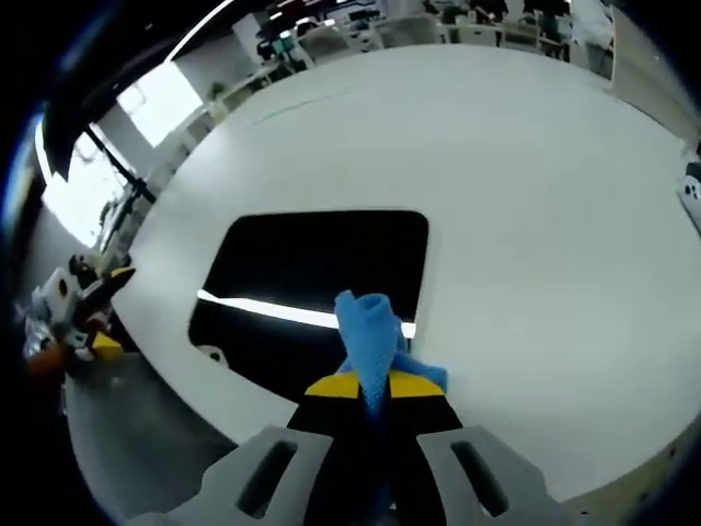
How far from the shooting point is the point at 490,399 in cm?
10.7

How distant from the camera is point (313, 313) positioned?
0.161 meters

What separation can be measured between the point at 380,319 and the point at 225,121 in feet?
3.535

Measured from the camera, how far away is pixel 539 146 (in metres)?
0.182

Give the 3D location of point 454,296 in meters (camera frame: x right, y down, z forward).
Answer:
(0.061, 0.019, 0.144)

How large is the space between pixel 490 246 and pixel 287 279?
0.161m

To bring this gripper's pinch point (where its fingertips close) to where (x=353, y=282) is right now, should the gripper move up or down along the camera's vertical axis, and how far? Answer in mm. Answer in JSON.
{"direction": "up", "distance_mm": 45}

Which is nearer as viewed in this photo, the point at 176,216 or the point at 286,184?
the point at 286,184

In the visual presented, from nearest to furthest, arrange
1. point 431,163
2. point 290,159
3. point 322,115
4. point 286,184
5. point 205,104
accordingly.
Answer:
point 431,163 → point 286,184 → point 290,159 → point 322,115 → point 205,104

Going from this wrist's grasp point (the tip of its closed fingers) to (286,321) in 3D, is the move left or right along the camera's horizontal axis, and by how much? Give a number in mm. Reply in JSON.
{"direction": "left", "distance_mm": 68}

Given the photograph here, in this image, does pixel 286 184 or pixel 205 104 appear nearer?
pixel 286 184

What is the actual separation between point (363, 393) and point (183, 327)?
0.247 meters

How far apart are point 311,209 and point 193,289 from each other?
0.590 ft

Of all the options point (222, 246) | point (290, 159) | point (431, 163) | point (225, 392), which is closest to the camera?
point (225, 392)

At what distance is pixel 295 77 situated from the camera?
2.404 feet

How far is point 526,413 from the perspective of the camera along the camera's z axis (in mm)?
93

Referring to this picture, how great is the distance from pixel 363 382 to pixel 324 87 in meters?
0.650

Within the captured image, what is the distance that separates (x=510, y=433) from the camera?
0.298ft

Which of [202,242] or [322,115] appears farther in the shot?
[322,115]

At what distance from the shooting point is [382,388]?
0.285ft

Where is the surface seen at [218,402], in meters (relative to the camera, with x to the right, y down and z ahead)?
(-0.129, 0.122, 0.154)

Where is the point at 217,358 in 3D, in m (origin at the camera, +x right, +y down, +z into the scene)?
(-0.130, 0.082, 0.169)

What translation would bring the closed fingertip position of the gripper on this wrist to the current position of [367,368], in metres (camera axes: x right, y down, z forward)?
(-0.009, -0.012, -0.034)

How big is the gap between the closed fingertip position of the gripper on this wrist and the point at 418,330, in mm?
32

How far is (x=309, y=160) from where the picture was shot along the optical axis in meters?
0.274

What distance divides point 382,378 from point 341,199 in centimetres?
17.2

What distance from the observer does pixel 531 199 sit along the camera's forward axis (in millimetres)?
157
